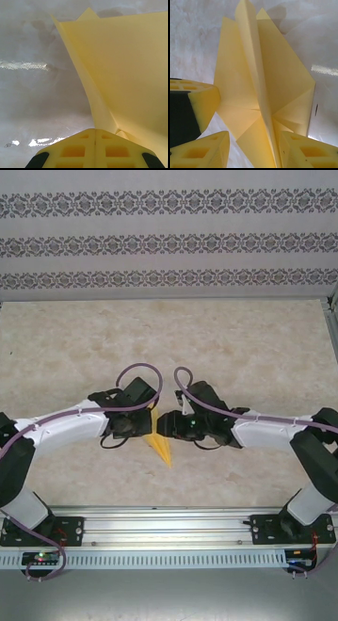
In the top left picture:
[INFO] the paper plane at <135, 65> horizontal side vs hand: Right.
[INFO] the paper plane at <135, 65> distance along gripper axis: 5.8 cm.
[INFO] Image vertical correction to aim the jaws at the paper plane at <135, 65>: Up.
